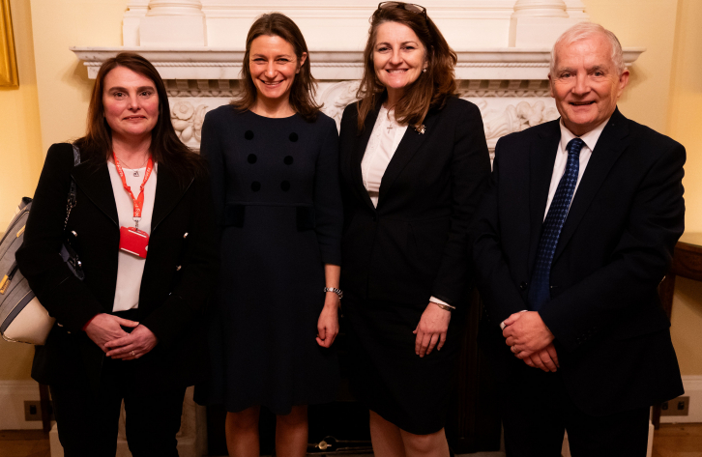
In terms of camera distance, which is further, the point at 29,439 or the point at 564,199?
the point at 29,439

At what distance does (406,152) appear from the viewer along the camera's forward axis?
178 centimetres

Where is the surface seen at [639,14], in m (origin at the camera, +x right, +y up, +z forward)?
(1.39, 1.03, 2.66)

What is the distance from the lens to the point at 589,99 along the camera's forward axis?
57.7 inches

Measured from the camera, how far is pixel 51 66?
8.20ft

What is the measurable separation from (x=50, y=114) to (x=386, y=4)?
1.71 m

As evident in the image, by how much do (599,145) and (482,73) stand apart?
1.08m

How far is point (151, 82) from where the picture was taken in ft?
5.59

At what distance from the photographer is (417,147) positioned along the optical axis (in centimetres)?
177

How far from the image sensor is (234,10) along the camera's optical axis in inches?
103

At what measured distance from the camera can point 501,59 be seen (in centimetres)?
242

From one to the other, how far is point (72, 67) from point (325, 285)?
1.66 m

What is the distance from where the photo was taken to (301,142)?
6.10ft

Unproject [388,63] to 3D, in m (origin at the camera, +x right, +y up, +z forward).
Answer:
(0.12, 0.54, 1.77)

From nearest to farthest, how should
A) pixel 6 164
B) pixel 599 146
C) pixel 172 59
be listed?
pixel 599 146, pixel 172 59, pixel 6 164

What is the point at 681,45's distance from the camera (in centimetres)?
289

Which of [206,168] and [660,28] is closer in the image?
[206,168]

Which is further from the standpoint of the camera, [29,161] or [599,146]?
[29,161]

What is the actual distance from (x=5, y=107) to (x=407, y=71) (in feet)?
7.39

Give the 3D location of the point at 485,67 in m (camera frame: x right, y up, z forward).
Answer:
(0.60, 0.72, 2.45)

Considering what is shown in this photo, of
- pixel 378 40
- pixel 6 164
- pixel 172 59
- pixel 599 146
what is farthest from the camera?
pixel 6 164

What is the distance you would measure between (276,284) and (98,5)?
1680 millimetres

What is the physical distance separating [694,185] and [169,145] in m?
2.78
